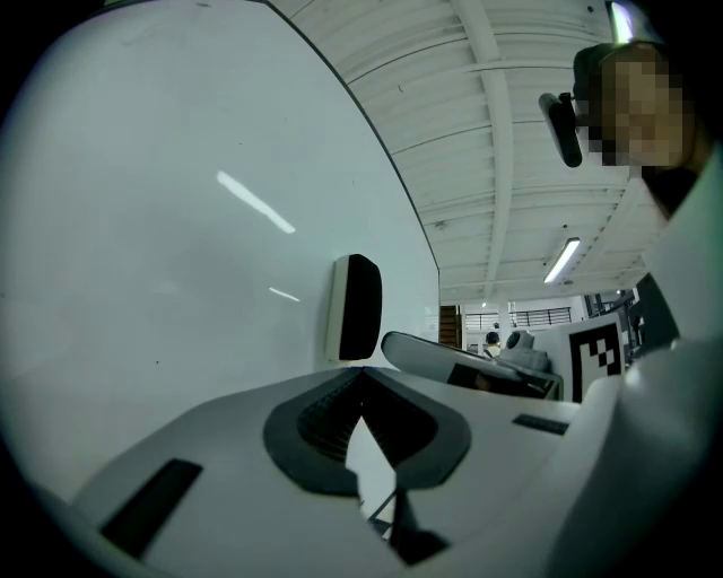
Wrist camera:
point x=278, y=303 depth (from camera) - 129 millimetres
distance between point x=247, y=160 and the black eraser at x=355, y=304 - 163 millimetres
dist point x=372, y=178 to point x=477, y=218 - 2196 millimetres
